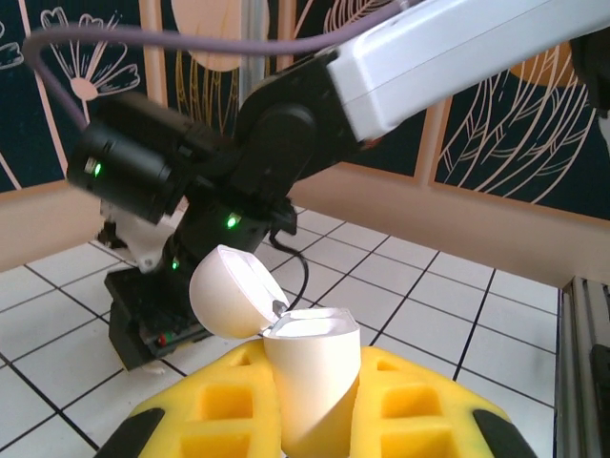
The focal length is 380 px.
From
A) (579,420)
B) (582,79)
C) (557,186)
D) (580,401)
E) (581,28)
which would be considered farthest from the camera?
(557,186)

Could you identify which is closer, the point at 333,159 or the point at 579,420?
the point at 333,159

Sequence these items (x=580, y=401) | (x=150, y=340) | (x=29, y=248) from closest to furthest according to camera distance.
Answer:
1. (x=150, y=340)
2. (x=580, y=401)
3. (x=29, y=248)

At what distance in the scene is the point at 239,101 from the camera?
88.9 centimetres

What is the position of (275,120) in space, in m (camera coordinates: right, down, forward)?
(-0.014, -0.058, 0.199)

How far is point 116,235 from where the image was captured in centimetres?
31.3

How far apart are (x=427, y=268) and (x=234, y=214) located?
498 mm

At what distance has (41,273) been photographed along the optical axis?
550 millimetres

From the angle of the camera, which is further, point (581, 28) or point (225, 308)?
point (581, 28)

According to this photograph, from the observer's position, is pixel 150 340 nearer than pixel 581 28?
No

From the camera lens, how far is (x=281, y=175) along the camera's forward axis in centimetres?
21.4

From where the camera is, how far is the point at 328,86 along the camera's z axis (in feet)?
0.666

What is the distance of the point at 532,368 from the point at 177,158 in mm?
463

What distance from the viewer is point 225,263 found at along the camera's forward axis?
0.078m

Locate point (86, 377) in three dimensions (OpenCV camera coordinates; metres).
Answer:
(-0.226, 0.152, 0.388)

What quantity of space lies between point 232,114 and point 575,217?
2.364 ft

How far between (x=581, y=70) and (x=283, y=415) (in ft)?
1.078

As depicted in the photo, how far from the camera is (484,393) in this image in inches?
16.01

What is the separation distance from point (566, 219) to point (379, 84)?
605 millimetres

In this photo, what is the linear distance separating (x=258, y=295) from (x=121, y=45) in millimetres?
689

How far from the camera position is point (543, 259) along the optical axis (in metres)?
0.685

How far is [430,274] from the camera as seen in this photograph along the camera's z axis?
24.92 inches

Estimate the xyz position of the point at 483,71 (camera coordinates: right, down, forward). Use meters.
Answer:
(0.103, -0.092, 0.214)
